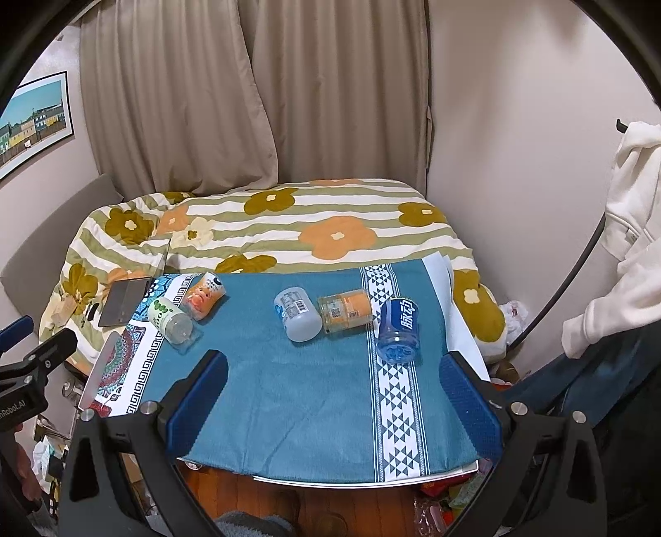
Q1. Would a person carrying the green-dotted white cup near [170, 320] over to the blue cup near [398, 331] have to move it toward the right or the left side of the photo?
A1. right

Q2. Which 3D move takes the green-dotted white cup near [170, 320] to the teal cloth near [298, 397], stated as camera left/right, up/down and forward/back distances? In inches, please.
A2. 9.1 to the right, 3.9 down, 1.4 back

Q3. relative to the pale blue-white cup near [296, 314], is the blue cup near [398, 331] left or right in the picture?
A3. right

Q4. Left or right: which way does the blue cup near [398, 331] travel to reach the orange cartoon cup near [205, 295] in this shot?
A4. left

Q5. To land on the teal cloth near [298, 397], should the pale blue-white cup near [296, 314] move up or down on screen?
A5. down

